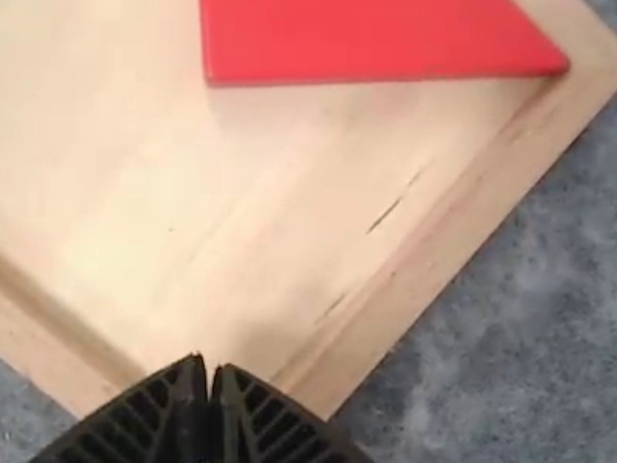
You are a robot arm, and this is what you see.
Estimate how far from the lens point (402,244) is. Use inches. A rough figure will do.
6
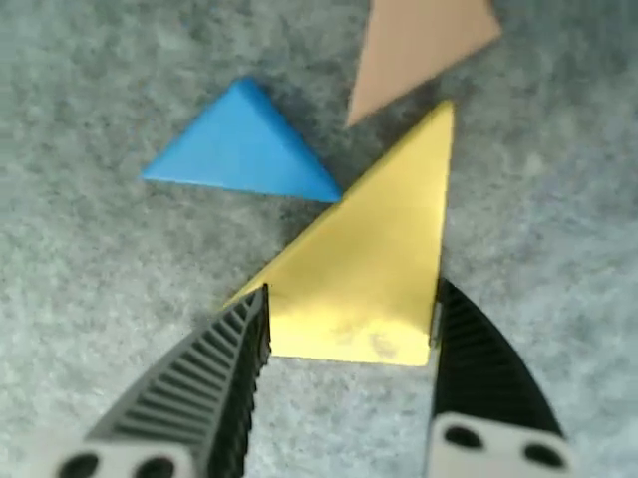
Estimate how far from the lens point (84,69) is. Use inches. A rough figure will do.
5
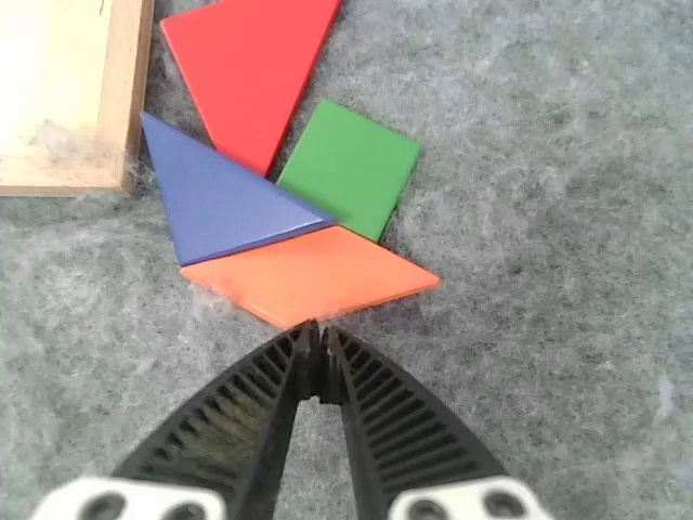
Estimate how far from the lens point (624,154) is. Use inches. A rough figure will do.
6
